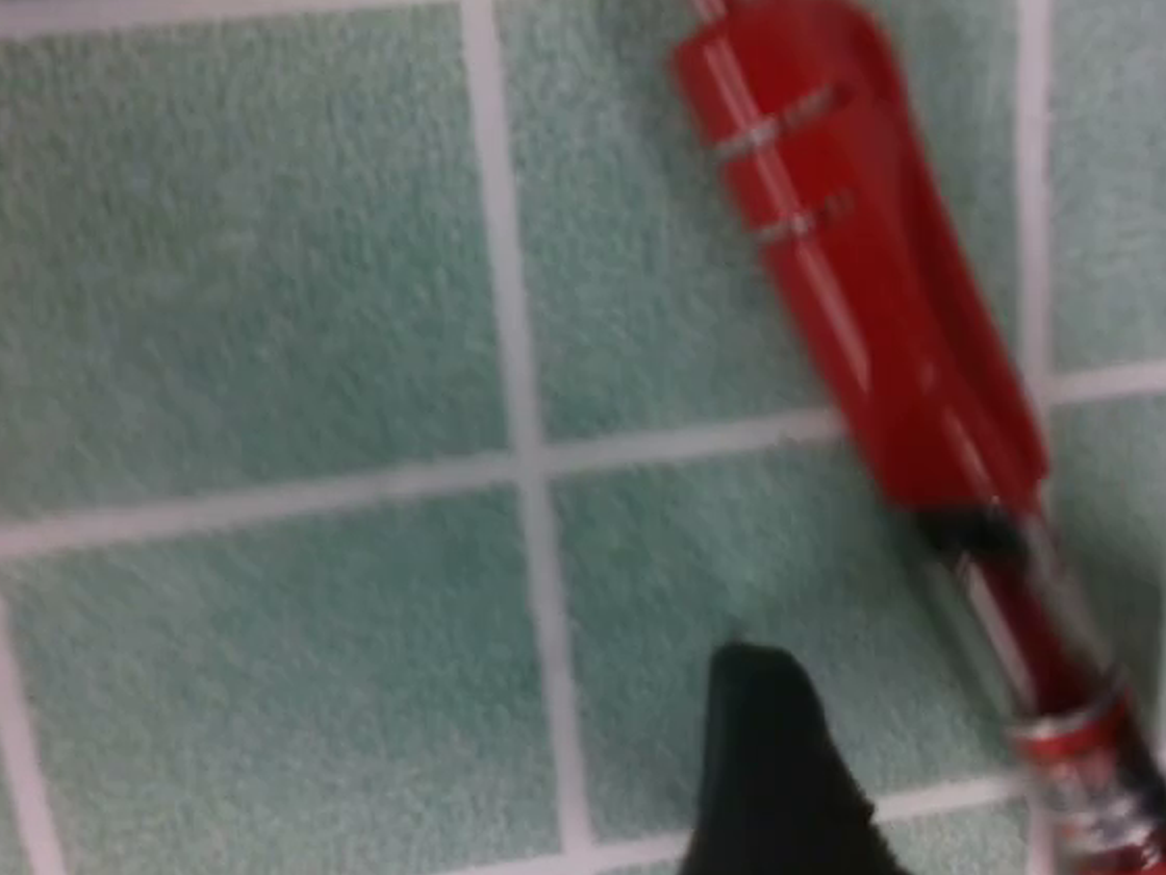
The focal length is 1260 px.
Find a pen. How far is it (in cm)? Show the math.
Position in the image: (875, 315)
Edge pixels: (882, 489), (1036, 419)
Apparent size = sqrt((1036 - 882)^2 + (489 - 419)^2) = 169 px
Real size: about 1.3 cm
Depth = focal length * real size / apparent size = 1260 * 1.3 / 169 = 9.7 cm
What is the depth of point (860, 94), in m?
0.096
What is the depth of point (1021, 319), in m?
0.114
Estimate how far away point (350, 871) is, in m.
0.119
